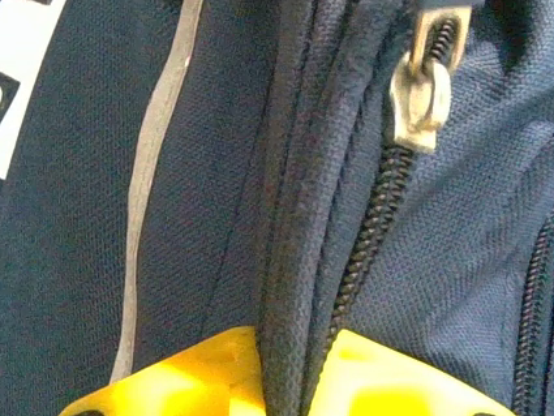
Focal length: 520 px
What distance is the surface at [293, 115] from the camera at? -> 3.3 in.
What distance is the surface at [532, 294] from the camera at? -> 4.7 in.
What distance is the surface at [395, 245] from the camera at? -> 3.8 in.
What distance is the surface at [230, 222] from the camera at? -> 4.6 in.
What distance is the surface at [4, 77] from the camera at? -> 8.4 in.
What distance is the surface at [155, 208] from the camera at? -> 5.0 in.
